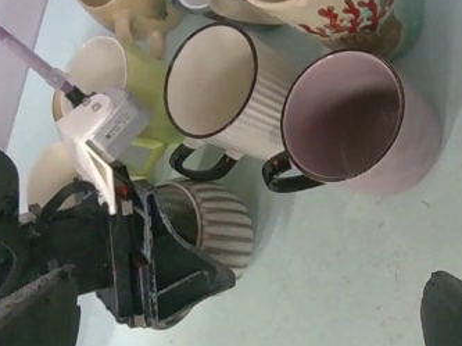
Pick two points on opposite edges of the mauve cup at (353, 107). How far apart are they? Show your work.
Physical span ~ 9.2 cm
Edge pixels: (351, 188), (355, 50)
Apparent span = sqrt((355 - 351)**2 + (188 - 50)**2) = 138 px
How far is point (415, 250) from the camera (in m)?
0.43
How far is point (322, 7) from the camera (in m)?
0.37
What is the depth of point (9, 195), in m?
0.31
